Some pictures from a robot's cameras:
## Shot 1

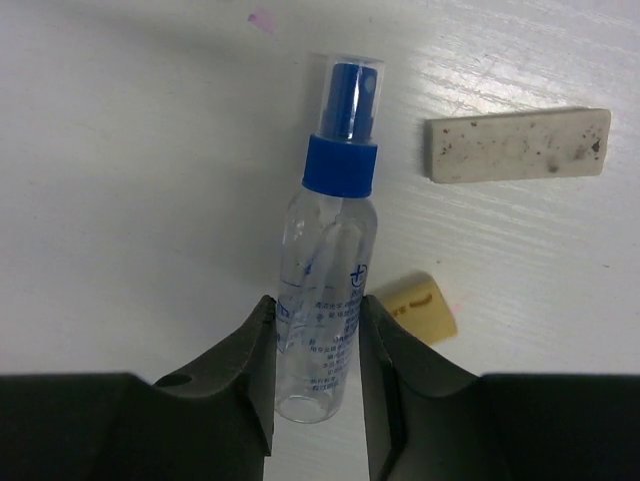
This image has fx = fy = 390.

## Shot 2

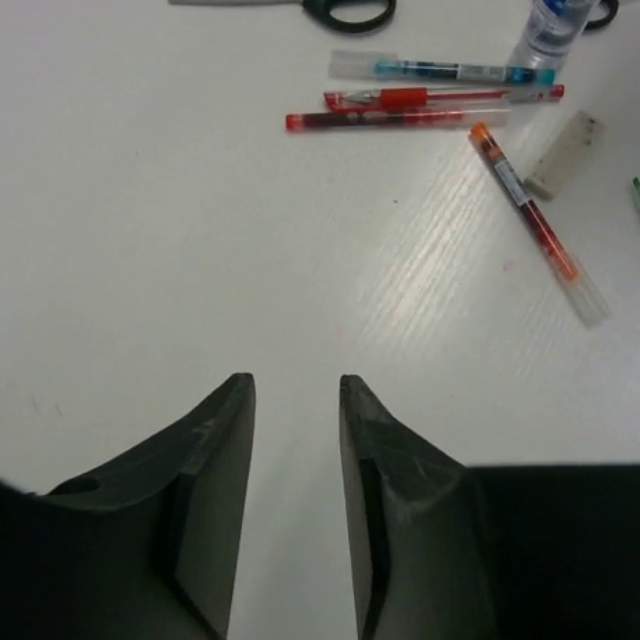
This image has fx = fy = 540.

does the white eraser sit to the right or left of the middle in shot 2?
right
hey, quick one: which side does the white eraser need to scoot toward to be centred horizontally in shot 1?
left
